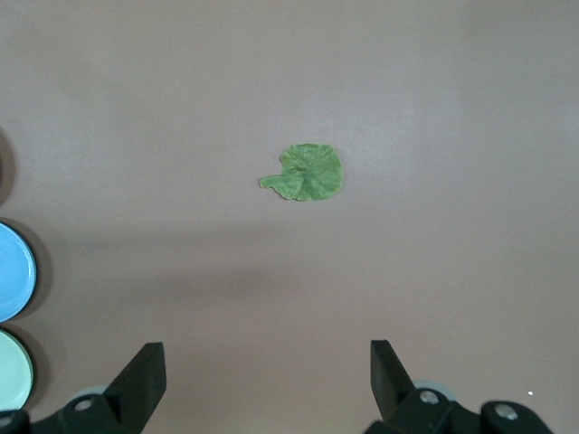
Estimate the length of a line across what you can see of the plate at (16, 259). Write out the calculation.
Actual span ~ 14.3 cm
Edges: (18, 235), (18, 313)
Apparent span = 313 - 235 = 78 px
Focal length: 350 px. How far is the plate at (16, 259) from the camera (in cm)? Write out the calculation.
Depth = focal length * actual span / apparent span = 350 * 14.3 / 78 = 64.2 cm
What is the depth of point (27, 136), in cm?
62.5
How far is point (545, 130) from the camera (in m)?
0.61
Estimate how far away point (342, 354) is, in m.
0.66
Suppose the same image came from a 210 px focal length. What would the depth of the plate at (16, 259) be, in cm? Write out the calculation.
Depth = focal length * actual span / apparent span = 210 * 14.3 / 78 = 38.5 cm
